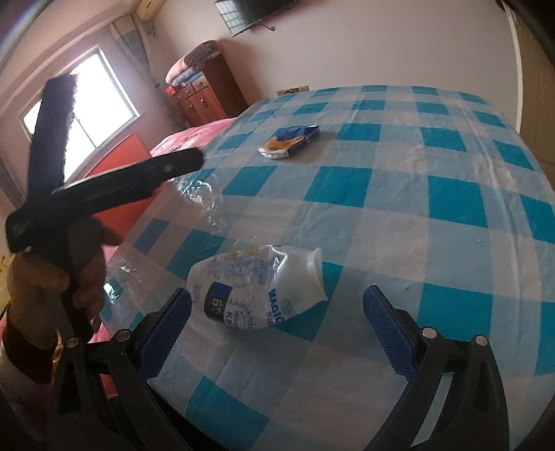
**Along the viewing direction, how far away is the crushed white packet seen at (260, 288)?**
12.7 centimeters

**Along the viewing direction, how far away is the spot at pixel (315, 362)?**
10.7 centimeters

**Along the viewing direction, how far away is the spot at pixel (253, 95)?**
182.9 centimeters

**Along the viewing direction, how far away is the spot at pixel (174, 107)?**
221.4 centimeters

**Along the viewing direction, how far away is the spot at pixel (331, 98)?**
37.0 centimeters

